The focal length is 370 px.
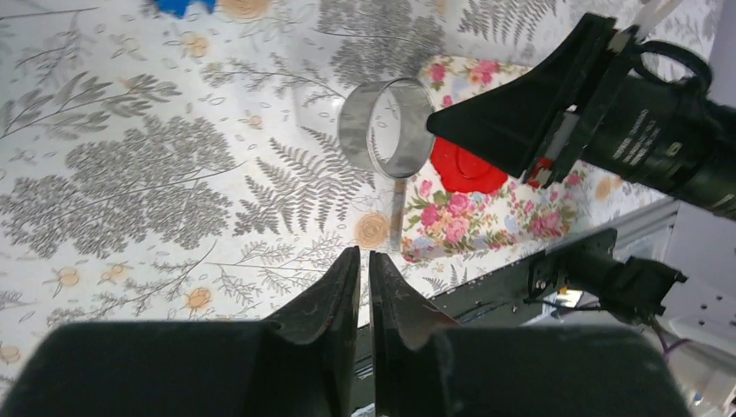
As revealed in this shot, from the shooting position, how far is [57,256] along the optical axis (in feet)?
0.87

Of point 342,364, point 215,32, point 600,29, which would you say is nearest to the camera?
point 342,364

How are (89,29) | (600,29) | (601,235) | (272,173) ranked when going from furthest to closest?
1. (601,235)
2. (272,173)
3. (89,29)
4. (600,29)

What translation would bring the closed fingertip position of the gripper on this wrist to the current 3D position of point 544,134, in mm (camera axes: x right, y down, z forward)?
(110, -67, 80)

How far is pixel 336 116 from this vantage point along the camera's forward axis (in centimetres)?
33.3

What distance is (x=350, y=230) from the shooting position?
377 millimetres

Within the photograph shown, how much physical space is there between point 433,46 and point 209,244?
27.4cm

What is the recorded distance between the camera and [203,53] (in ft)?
0.88

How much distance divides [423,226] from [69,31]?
13.25 inches

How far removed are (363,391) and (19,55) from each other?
43.8cm

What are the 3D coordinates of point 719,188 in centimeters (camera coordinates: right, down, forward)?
(19.0, -1.3, 20.1)

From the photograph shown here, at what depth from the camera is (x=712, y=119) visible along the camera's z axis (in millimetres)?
197

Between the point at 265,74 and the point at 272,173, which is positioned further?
the point at 272,173

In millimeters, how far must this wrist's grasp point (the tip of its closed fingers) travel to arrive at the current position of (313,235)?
216

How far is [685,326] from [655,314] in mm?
29

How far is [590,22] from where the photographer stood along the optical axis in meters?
0.20

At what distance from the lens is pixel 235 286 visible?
1.107 feet

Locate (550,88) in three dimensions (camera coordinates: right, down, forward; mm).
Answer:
(110, -75, 225)

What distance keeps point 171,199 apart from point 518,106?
26.3 cm

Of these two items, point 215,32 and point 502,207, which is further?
point 502,207

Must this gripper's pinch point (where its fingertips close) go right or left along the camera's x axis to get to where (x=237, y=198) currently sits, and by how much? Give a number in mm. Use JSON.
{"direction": "left", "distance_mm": 110}

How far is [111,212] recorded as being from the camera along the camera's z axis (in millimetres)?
273

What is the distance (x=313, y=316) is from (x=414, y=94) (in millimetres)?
228

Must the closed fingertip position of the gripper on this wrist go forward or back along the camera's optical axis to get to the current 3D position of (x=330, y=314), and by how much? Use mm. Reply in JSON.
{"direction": "back", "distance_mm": 67}

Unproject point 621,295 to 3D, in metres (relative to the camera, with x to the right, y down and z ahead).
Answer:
(0.330, 0.109, 0.485)

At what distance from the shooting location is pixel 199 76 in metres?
0.27

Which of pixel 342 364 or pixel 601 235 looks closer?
pixel 342 364
